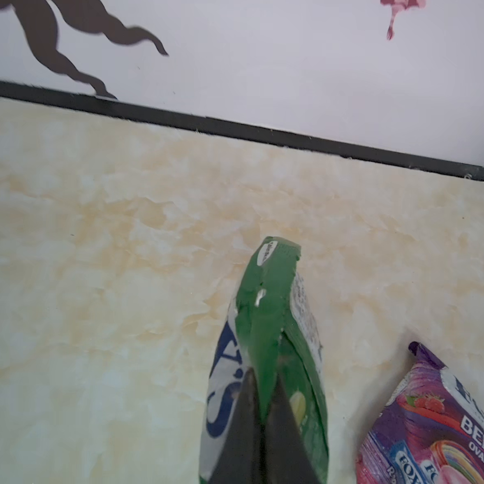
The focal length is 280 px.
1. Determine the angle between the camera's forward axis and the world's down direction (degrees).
23
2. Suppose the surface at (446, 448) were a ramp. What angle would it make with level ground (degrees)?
14
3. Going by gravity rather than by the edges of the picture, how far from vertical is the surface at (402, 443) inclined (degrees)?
44
